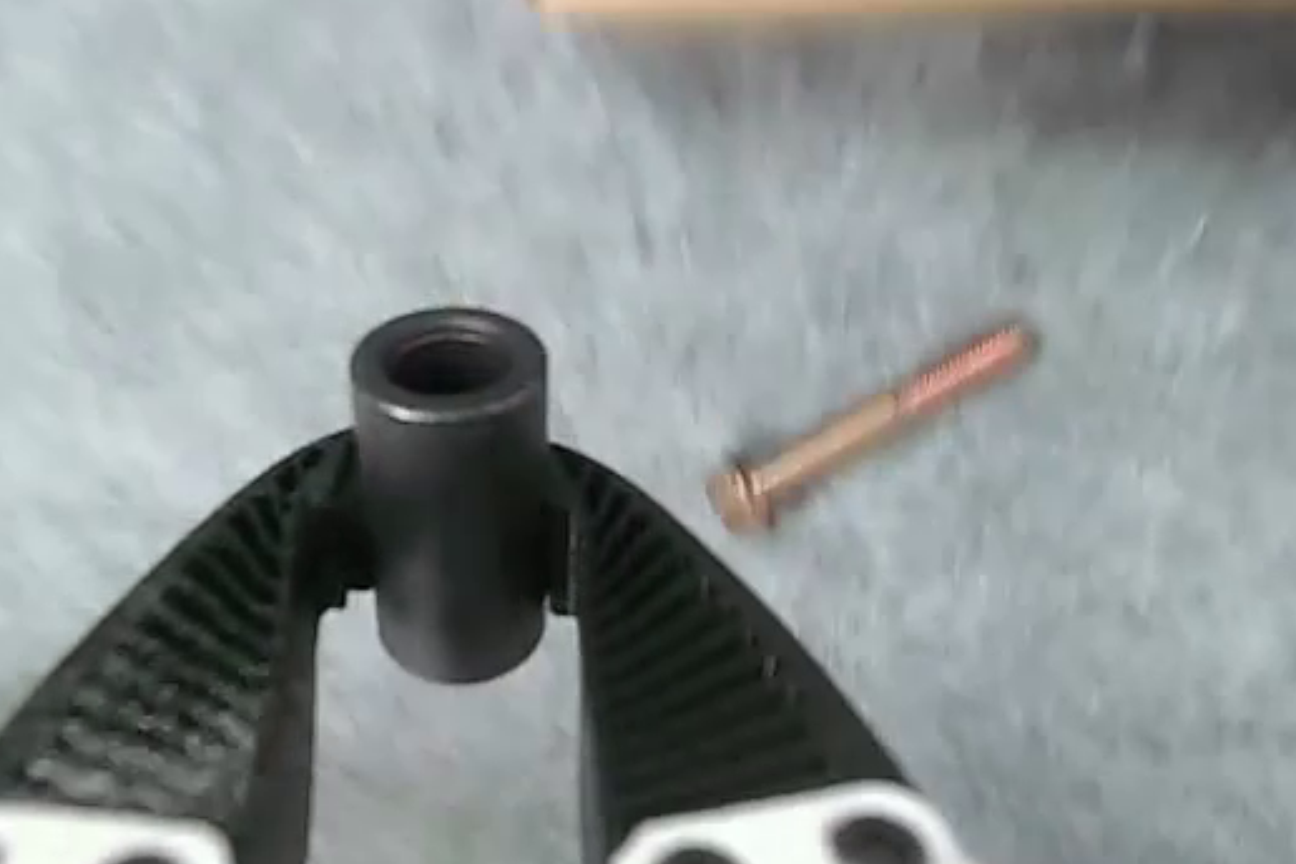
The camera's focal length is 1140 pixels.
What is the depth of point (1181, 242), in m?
0.219
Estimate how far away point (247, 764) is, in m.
0.086
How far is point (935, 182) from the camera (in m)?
0.229
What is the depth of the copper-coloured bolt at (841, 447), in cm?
23.5
